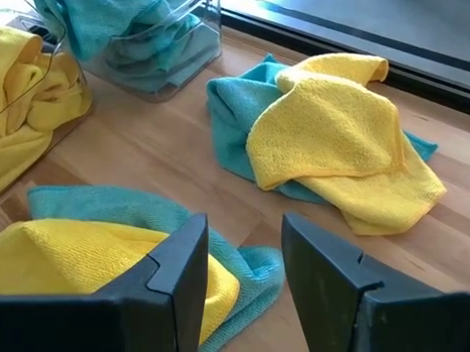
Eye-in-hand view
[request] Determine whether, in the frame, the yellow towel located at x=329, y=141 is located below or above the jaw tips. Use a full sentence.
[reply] The yellow towel located at x=329, y=141 appears above the jaw tips in the frame.
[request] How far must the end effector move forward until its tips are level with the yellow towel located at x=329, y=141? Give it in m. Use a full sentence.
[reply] For the fingertips to be even with the yellow towel located at x=329, y=141, the arm must advance 0.193 m.
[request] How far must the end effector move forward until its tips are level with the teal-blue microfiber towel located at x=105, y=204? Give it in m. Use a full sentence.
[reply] For the fingertips to be even with the teal-blue microfiber towel located at x=105, y=204, the arm must advance 0.193 m.
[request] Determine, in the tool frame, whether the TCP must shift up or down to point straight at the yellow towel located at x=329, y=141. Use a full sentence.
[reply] In the gripper's frame, the vertical direction toward the yellow towel located at x=329, y=141 is down.
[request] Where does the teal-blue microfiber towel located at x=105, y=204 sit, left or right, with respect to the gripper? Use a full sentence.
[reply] Relative to the end effector, the teal-blue microfiber towel located at x=105, y=204 falls on the left.
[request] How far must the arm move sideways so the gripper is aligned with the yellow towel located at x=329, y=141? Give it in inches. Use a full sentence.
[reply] The left/right displacement of the yellow towel located at x=329, y=141 relative to the tool tip is 3.6 in to the right.
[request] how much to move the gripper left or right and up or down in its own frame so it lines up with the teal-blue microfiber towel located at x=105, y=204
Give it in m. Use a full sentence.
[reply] The alignment correction needed for the teal-blue microfiber towel located at x=105, y=204 in the tool frame is 0.122 m to the left and 0.088 m down.
